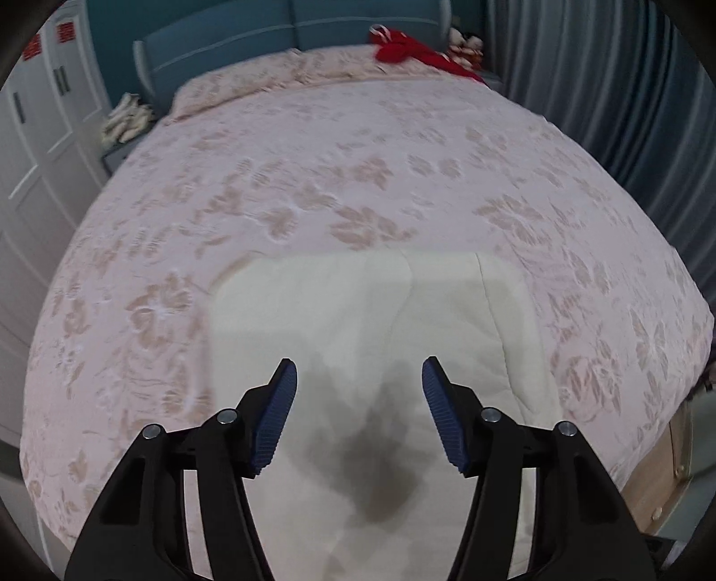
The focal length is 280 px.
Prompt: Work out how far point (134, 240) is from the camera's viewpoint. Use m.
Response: 0.442 m.

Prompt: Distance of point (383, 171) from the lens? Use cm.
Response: 49.8 cm.

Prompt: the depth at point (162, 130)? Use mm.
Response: 891 mm.

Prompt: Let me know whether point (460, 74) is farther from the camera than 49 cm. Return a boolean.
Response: True

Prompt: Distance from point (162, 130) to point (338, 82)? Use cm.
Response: 85.9 cm.

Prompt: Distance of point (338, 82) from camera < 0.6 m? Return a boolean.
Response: False

